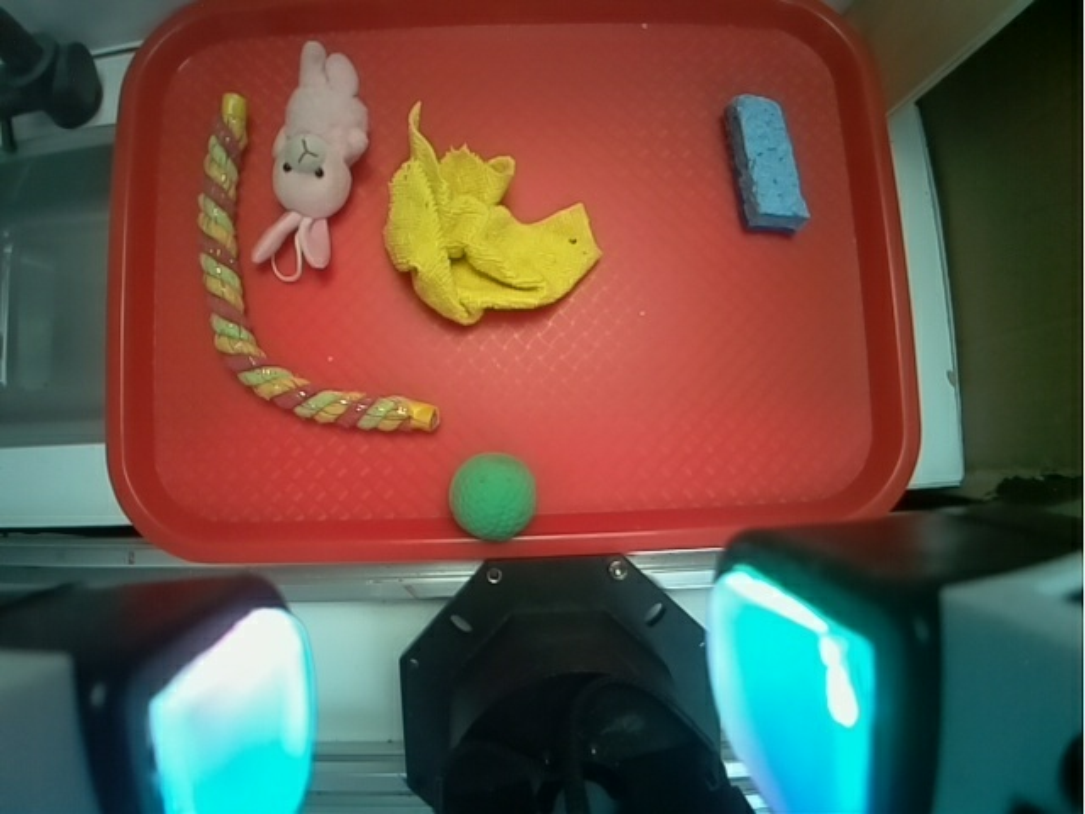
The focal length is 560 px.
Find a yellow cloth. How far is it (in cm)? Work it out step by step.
Pixel: (482, 239)
Opposite edges: (392, 180), (563, 294)
Size in the image = sqrt((563 - 392)**2 + (294 - 180)**2) = 206 px
True size ~ 9.7 cm
Distance from the camera = focal length * true size / size in the image = 560 * 9.7 / 206 = 26.4 cm
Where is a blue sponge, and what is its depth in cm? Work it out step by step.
Pixel: (767, 165)
Opposite edges: (752, 96), (779, 231)
Size in the image = sqrt((779 - 752)**2 + (231 - 96)**2) = 138 px
True size ~ 7.3 cm
Distance from the camera = focal length * true size / size in the image = 560 * 7.3 / 138 = 29.6 cm
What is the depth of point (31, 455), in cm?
28.2
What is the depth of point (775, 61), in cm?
30.6
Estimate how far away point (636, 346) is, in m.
0.29
